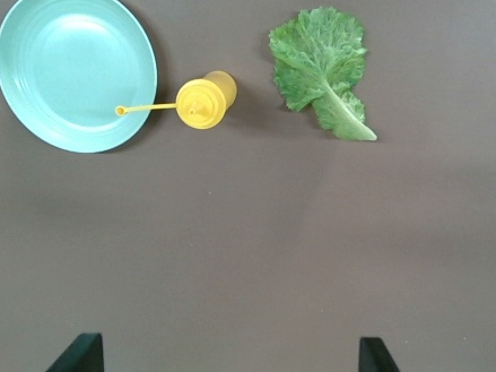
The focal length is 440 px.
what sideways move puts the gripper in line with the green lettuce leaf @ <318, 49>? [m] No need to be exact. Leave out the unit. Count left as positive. -0.08
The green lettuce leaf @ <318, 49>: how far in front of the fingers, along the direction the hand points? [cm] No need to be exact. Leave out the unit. 37
